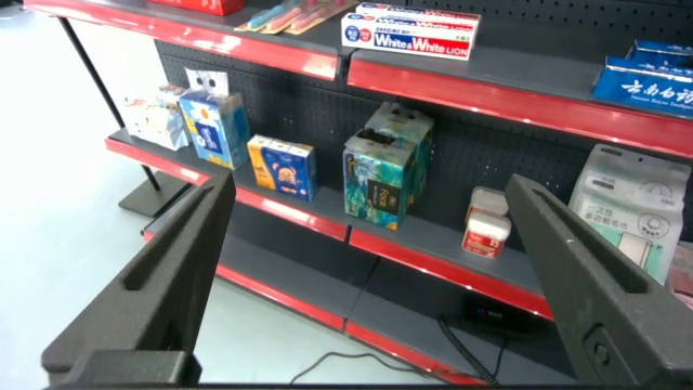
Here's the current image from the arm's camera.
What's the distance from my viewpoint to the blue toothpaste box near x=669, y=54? 17.6 inches
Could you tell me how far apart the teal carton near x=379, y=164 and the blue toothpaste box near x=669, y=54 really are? 17.1 inches
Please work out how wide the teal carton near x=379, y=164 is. 5.5 inches
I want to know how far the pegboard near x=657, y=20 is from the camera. 22.7 inches
